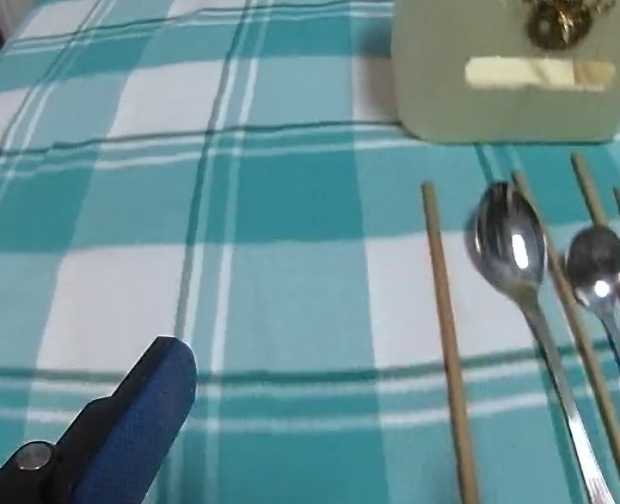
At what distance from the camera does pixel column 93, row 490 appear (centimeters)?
7.6
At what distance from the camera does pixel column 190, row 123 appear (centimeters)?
34.9
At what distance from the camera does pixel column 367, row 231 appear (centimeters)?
28.3
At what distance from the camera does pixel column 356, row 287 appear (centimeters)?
26.3
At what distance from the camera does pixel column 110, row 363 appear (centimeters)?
24.7
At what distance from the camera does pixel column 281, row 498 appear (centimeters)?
20.4
